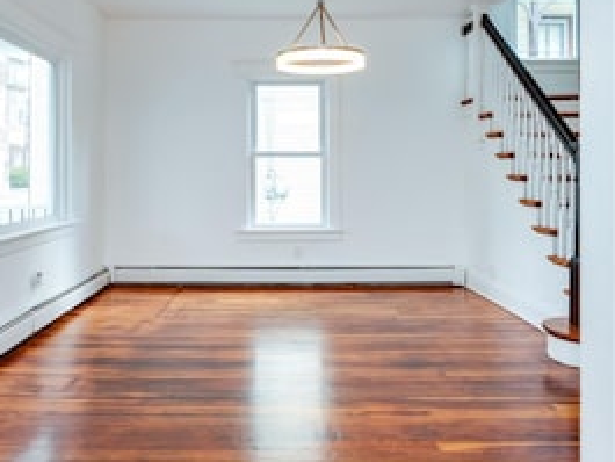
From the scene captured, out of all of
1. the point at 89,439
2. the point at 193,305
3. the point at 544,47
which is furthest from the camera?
the point at 544,47

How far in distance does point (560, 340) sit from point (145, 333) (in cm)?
262

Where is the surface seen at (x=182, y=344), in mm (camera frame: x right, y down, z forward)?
(-820, 712, 4243)

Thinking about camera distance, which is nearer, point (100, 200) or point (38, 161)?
point (38, 161)

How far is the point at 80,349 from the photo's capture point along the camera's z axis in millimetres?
4079

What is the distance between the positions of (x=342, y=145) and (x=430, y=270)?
4.82 feet

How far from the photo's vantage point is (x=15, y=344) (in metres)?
4.01

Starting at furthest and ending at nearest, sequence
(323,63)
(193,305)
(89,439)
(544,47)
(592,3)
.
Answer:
(544,47)
(193,305)
(323,63)
(89,439)
(592,3)

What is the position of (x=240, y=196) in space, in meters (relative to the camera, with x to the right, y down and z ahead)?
(-0.68, -0.36, 6.35)

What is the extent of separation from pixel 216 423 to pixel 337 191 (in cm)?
371

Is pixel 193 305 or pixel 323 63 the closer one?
pixel 323 63

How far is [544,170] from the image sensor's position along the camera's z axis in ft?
15.2

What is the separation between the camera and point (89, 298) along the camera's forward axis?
563 centimetres

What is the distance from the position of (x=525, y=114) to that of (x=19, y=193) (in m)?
3.69

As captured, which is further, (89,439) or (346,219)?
(346,219)

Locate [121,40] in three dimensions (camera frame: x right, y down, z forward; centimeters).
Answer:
(-183, -188, 614)

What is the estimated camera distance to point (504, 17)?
6946 mm

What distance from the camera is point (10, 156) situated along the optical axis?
422 centimetres

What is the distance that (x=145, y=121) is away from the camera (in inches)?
246

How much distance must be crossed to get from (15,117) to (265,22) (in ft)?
9.15

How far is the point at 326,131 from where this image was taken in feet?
20.9

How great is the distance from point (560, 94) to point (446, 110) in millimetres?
1046

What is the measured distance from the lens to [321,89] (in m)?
6.35
